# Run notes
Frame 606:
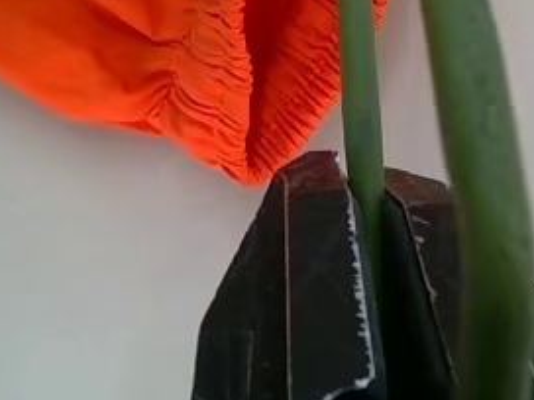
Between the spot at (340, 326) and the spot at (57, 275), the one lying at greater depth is the spot at (57, 275).
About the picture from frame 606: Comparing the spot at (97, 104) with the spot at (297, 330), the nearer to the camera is the spot at (297, 330).
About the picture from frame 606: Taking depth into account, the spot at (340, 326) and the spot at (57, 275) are 15.2 cm apart.
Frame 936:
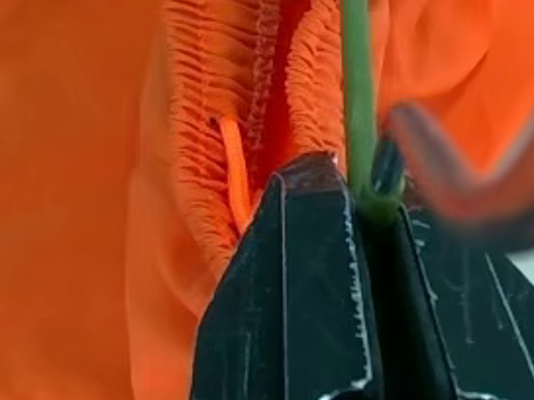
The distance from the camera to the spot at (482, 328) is 6.5 cm.
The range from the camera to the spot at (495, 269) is 7.0 cm.
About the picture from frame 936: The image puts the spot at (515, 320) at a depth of 6.6 cm.
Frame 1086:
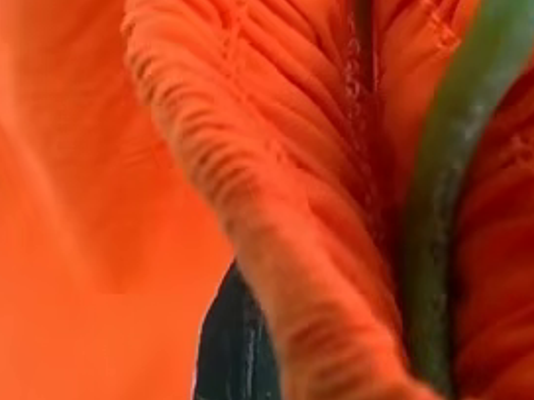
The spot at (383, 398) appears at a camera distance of 6.2 cm.
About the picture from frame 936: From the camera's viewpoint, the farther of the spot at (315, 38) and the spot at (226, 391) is the spot at (315, 38).
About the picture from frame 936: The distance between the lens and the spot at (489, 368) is 6.2 cm.
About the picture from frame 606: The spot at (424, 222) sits 7.4 cm from the camera.
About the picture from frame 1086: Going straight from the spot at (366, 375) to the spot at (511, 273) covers 2.5 cm.
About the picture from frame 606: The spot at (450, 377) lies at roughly 6.3 cm from the camera.
